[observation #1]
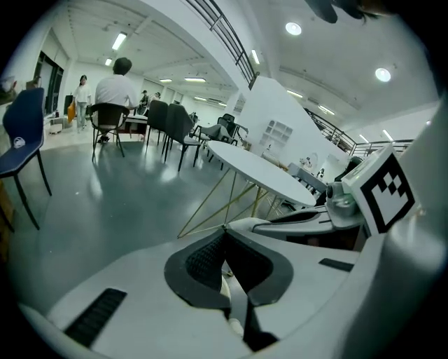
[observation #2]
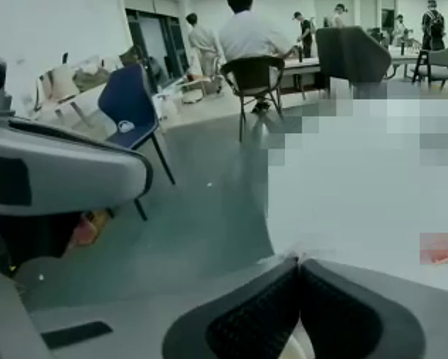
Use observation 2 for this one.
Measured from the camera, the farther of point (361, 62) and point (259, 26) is point (259, 26).
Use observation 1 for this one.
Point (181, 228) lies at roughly 0.74 meters from the camera.
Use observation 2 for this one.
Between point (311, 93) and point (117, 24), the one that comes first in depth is point (311, 93).
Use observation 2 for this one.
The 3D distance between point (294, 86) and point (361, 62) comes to 1.55 meters.
